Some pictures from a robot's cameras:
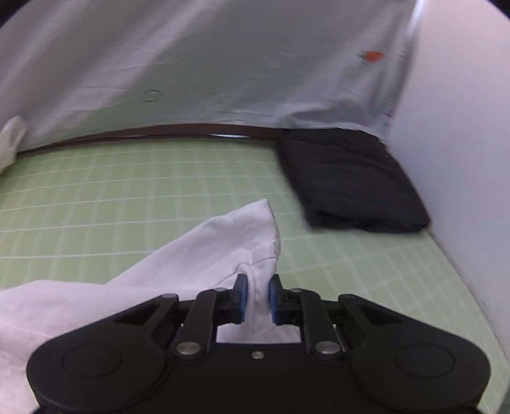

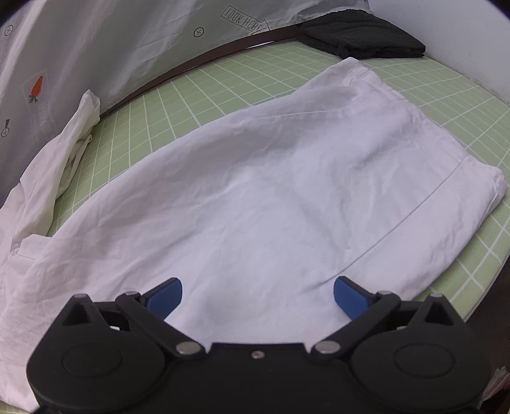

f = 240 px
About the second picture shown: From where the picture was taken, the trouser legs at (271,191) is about 8.1 in away.
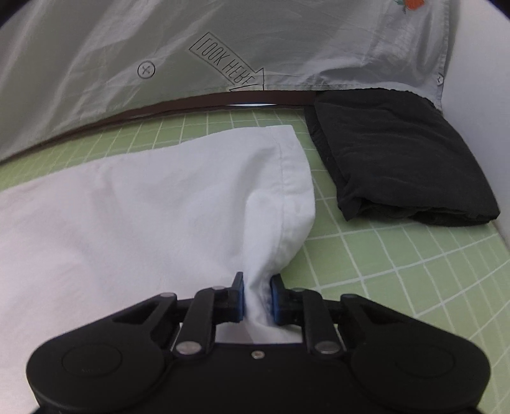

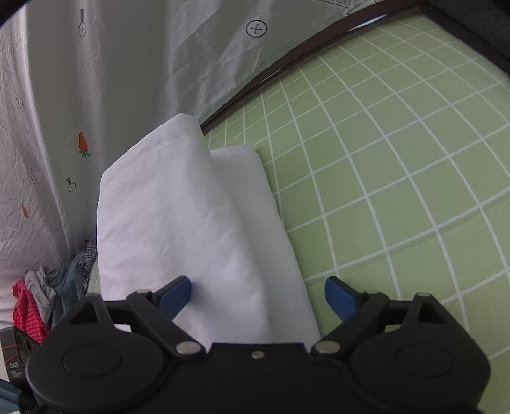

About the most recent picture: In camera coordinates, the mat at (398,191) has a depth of 6.2 in.
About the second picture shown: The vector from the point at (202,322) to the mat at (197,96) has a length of 13.8 in.
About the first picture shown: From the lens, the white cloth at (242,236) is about 6.4 in away.
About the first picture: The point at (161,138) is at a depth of 15.9 in.
